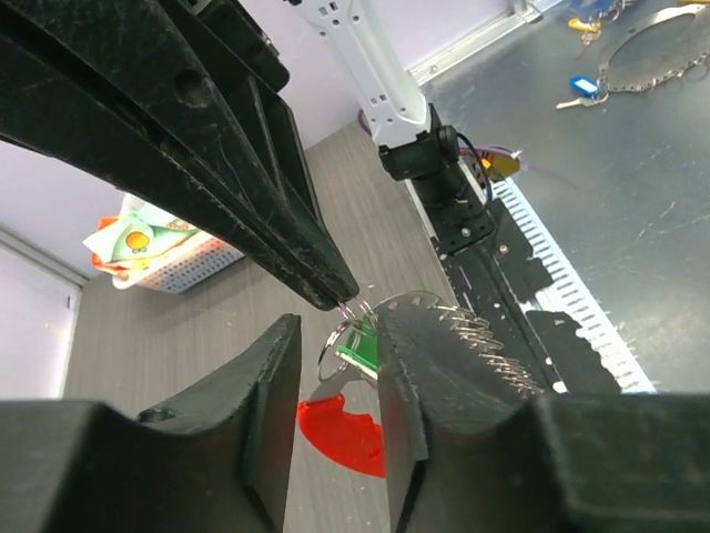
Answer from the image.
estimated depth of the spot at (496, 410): 7.8 cm
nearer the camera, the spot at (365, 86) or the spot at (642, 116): the spot at (365, 86)
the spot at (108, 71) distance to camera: 10.4 cm
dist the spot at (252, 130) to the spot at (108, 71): 5.2 cm
